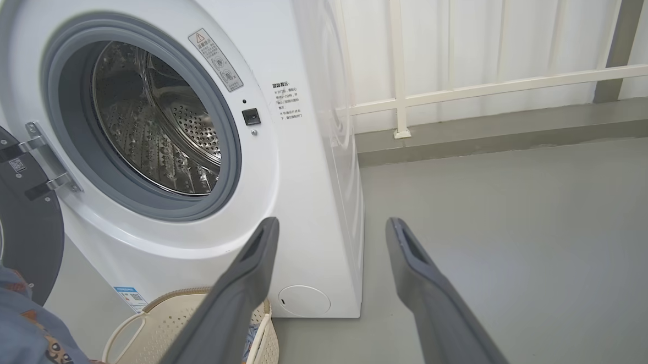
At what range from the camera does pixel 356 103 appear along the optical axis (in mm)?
1134

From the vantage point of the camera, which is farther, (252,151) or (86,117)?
(86,117)

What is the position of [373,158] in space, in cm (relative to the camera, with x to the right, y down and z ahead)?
(20.1, -9.6, 110.9)

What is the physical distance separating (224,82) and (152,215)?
30.3 cm

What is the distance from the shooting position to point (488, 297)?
551mm

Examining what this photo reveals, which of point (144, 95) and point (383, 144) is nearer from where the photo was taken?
point (144, 95)

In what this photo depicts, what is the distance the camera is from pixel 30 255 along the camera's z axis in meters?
0.41

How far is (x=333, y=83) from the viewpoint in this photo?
46.9cm

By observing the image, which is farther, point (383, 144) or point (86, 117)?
point (383, 144)

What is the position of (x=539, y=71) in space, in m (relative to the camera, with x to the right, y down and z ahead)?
(0.807, -0.416, 1.000)

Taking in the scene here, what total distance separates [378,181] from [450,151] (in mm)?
318

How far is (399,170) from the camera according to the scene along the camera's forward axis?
1073 millimetres

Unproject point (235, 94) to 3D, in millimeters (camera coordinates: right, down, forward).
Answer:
(-117, -114, 356)

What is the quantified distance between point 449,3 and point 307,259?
1.01m

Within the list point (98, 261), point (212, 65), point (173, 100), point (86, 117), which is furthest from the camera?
point (173, 100)

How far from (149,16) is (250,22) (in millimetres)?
133

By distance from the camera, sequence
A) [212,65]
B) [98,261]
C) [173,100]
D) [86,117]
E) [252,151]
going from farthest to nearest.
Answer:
1. [173,100]
2. [98,261]
3. [86,117]
4. [252,151]
5. [212,65]

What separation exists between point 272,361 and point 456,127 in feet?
3.58

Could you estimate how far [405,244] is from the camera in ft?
0.29

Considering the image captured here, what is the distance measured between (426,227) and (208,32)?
690 mm

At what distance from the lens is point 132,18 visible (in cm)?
32.4

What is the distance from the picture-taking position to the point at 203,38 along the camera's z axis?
324mm

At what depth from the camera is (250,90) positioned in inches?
13.75
